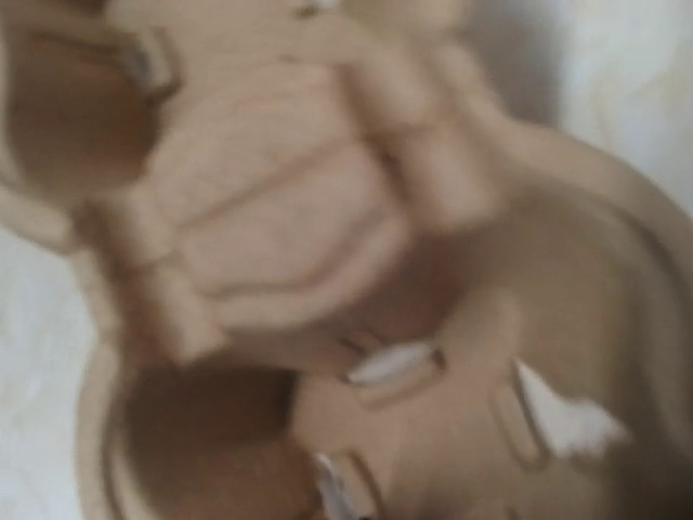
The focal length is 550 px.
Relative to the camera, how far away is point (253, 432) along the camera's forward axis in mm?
100

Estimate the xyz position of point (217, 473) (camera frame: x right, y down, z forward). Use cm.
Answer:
(-2.2, 3.7, 9.2)

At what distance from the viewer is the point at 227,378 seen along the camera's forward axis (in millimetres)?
95

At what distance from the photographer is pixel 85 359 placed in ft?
0.407

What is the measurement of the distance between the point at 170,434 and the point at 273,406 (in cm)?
2.3

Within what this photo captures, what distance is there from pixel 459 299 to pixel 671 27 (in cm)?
8.5

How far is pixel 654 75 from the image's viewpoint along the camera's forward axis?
0.370 feet

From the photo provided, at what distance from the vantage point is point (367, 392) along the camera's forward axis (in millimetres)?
106

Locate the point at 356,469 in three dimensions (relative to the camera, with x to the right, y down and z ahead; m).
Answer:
(0.003, 0.040, 0.102)

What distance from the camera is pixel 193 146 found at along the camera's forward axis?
8.0 centimetres

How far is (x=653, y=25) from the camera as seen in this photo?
11.4 centimetres

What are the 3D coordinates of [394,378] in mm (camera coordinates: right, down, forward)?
(10, 23, 106)

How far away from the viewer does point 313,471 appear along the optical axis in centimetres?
10.3

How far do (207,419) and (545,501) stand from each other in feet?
0.213

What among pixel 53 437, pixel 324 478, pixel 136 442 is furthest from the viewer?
pixel 53 437

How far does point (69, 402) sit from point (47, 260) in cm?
3.5

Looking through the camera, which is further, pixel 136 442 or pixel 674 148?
pixel 674 148

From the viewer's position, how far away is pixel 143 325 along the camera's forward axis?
8.1cm

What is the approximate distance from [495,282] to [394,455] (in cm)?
3.8

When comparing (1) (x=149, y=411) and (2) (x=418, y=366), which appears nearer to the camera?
(1) (x=149, y=411)

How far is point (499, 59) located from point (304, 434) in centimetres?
9.1

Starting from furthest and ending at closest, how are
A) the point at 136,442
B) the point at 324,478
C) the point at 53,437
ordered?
the point at 53,437 → the point at 324,478 → the point at 136,442

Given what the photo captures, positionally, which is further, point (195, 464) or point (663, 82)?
point (663, 82)
